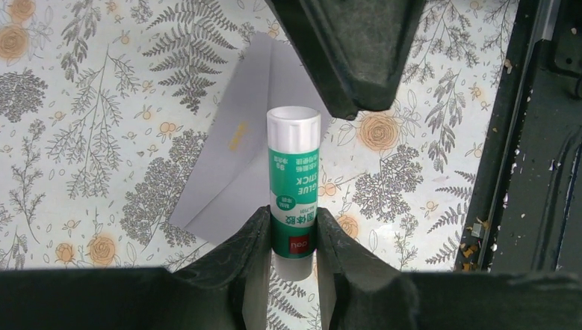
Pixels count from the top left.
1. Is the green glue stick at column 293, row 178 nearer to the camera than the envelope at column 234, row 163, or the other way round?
green glue stick
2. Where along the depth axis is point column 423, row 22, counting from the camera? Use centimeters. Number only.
34.1
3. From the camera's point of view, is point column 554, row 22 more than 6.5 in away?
Yes.
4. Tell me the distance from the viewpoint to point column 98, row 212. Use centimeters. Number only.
33.5
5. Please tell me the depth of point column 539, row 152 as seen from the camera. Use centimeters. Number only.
31.8
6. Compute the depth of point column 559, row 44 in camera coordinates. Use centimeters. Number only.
32.3
